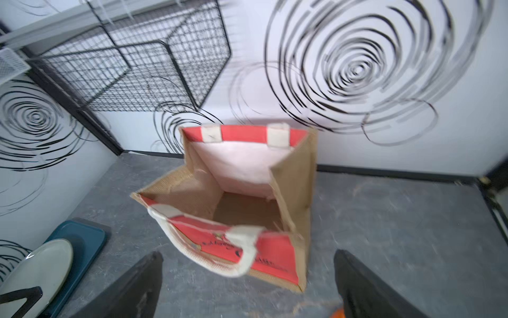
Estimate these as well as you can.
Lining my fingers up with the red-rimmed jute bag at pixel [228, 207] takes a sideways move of 2.3 inches left.
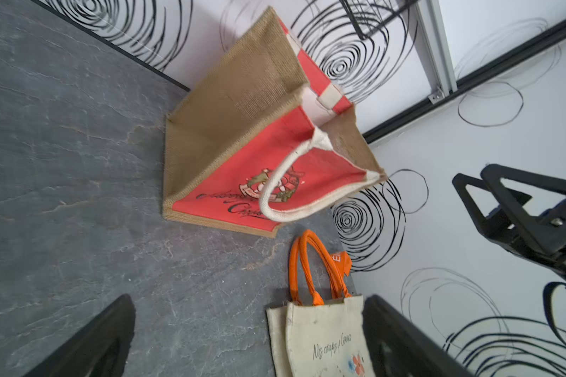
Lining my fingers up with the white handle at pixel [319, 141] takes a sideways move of 2.7 inches right.
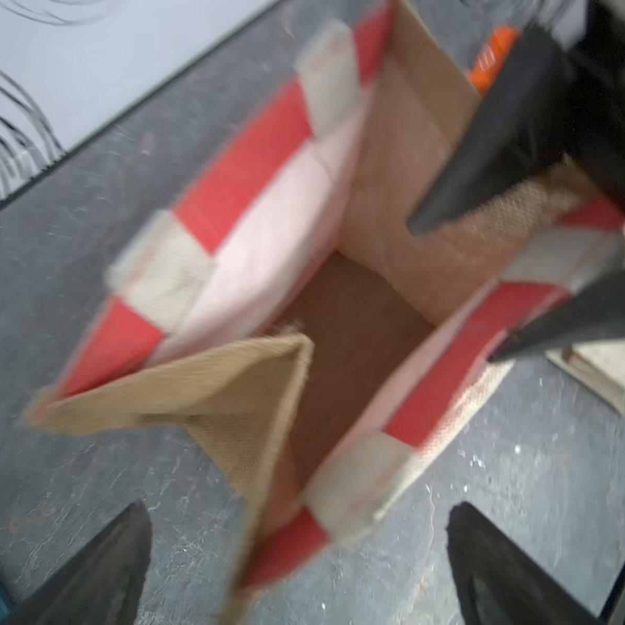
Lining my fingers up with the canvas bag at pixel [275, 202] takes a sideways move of 0.6 inches left.
